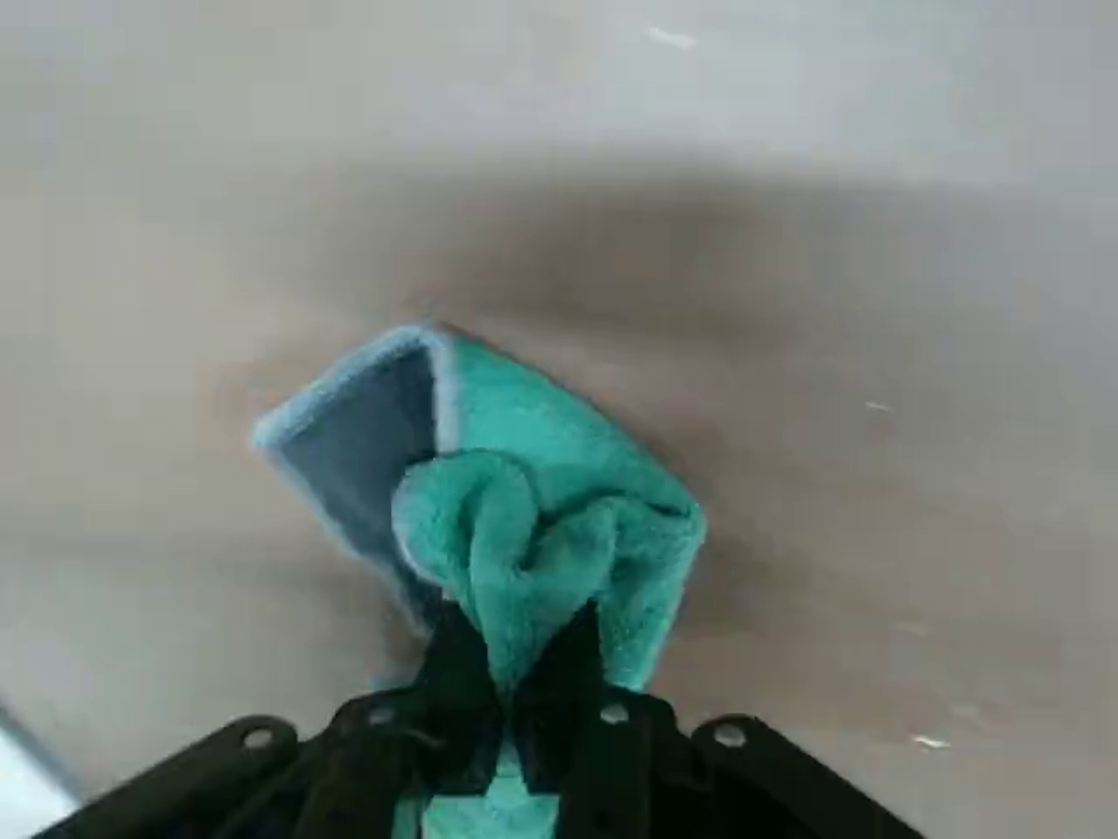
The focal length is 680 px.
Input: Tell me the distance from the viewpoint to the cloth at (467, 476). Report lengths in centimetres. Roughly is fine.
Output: about 14 centimetres
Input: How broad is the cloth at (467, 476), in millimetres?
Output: about 102 millimetres
